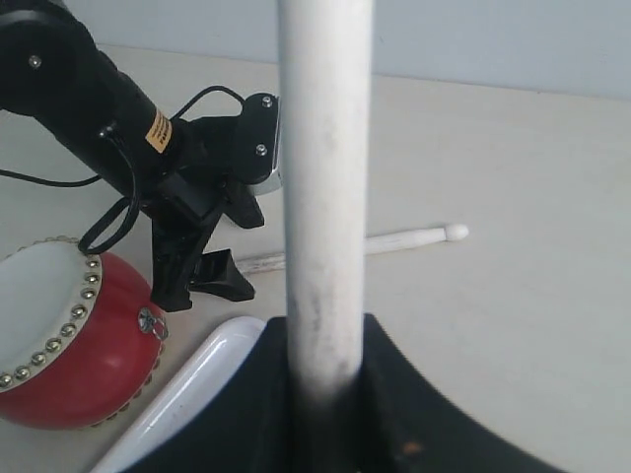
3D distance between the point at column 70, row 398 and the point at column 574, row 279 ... 35.8 centimeters
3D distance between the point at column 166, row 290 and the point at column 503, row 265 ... 24.7 centimeters
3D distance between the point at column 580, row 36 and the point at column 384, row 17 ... 18.0 centimeters
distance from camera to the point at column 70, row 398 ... 33.2 centimeters
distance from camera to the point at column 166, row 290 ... 32.8 centimeters
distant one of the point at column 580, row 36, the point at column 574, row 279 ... The point at column 580, row 36
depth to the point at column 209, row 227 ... 33.4 centimeters
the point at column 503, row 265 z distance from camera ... 37.0 centimeters
